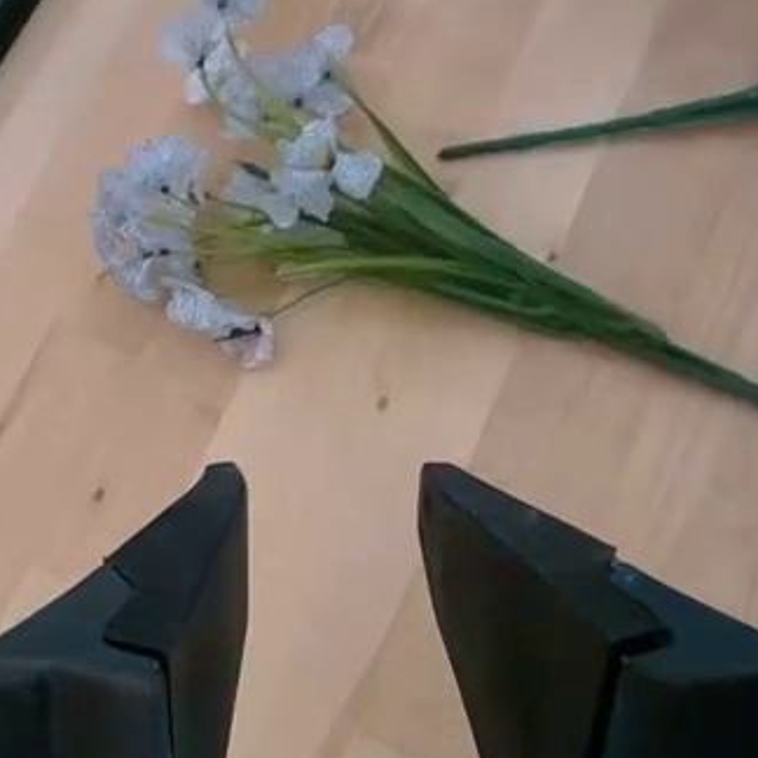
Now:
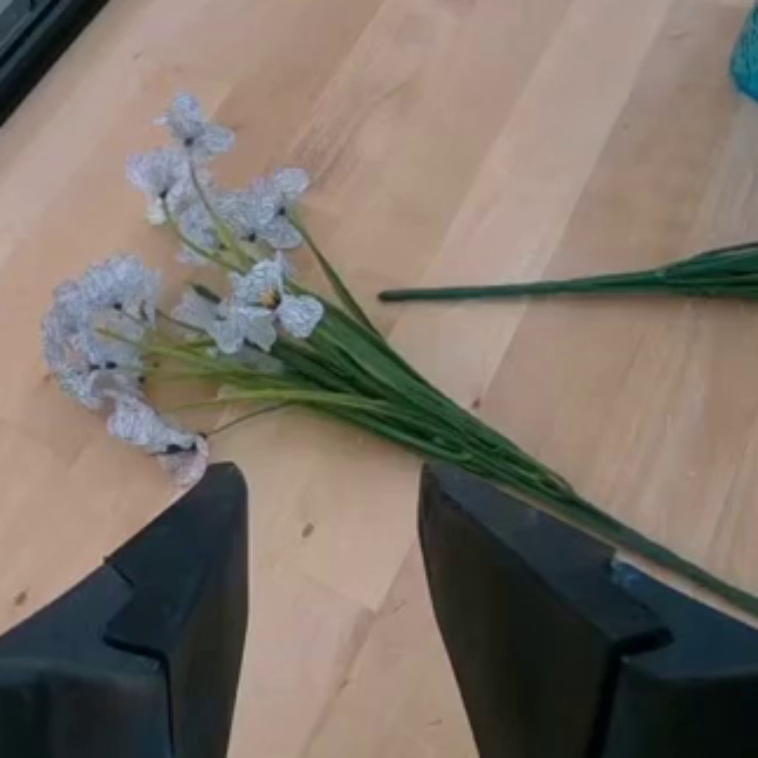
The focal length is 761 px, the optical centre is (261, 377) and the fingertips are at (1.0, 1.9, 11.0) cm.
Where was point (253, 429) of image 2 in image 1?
[317, 305]
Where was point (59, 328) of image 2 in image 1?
[108, 220]
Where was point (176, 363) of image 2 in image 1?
[231, 245]
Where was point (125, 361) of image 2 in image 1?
[178, 247]
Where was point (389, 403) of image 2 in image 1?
[460, 262]
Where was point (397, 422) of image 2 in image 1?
[470, 281]
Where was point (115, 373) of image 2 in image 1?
[170, 259]
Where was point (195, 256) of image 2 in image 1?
[240, 128]
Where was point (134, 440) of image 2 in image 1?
[196, 326]
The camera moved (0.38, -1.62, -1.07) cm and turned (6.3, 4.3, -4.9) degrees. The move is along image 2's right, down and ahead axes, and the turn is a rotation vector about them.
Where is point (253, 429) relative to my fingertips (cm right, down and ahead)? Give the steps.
In image 1: (317, 305)
Lens distortion: small
With the camera's turn undone = (317, 305) rotated by (-6.3, -4.3, 4.9) degrees = (262, 391)
Disparity in y = 391 - 429 = -38 px
Pixels from centre = 391 - 377 = 14 px
Depth = (focal length * move down - pixels from centre * move ahead) / disparity = (761 * (-1.62) - 14 * (-1.07)) / (-38) = (-1232.82 - (-14.98)) / (-38) = -1217.84 / (-38) = 32.0 cm
Right of the camera = (x - centre x) * depth / focal length = (253 - 261) * 32.0 / 761 = -0.3 cm
Down from the camera = (y - centre y) * depth / focal length = (429 - 377) * 32.0 / 761 = 2.2 cm
Offset = (right, down, depth) - fingertips = (-0.3, 2.2, 32.0) - (1.0, 1.9, 11.0) = (-1.3, 0.3, 21.0) cm
If I closed now, would that point be between the fingertips? no
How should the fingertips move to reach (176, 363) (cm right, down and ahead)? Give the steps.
In image 1: (231, 245)
Lens distortion: small
With the camera's turn undone = (231, 245) rotated by (-6.3, -4.3, 4.9) degrees = (182, 325)
Disparity in y = 325 - 363 = -38 px
Pixels from centre = 325 - 377 = -52 px
Depth = (focal length * move down - pixels from centre * move ahead) / disparity = (761 * (-1.62) - (-52) * (-1.07)) / (-38) = (-1232.82 - 55.64) / (-38) = -1288.46 / (-38) = 33.9 cm
Right of the camera = (x - centre x) * depth / focal length = (176 - 261) * 33.9 / 761 = -3.8 cm
Down from the camera = (y - centre y) * depth / focal length = (363 - 377) * 33.9 / 761 = -0.6 cm
Offset = (right, down, depth) - fingertips = (-3.8, -0.6, 33.9) - (1.0, 1.9, 11.0) = (-4.8, -2.5, 22.9) cm
If I closed now, would that point be between the fingertips? no
